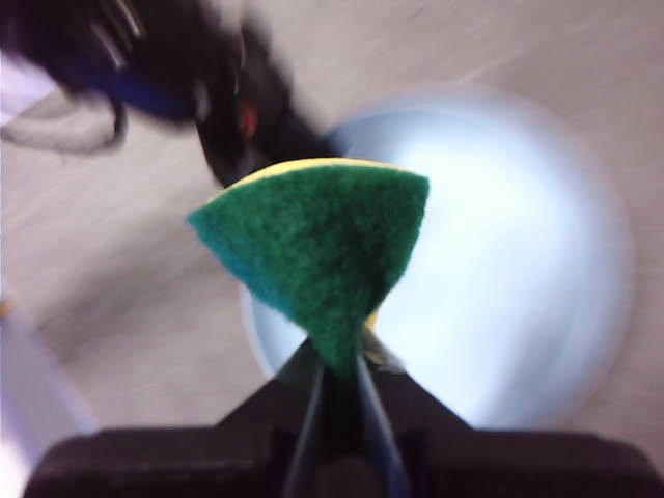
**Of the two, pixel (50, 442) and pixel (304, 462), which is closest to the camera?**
Pixel (304, 462).

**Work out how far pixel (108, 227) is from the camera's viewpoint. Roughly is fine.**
44 centimetres.

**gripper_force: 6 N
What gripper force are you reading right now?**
6 N

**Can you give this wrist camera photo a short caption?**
Gripper holding a sponge over a plate

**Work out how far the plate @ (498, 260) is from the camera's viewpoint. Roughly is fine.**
33 centimetres.

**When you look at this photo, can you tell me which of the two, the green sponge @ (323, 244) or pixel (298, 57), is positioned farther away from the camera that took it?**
Pixel (298, 57).

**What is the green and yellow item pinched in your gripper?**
A sponge

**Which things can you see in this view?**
I can see a green and yellow sponge, a pale round plate, my dark gripper fingers, a blurry dark object at the upper left and a greyish surface.

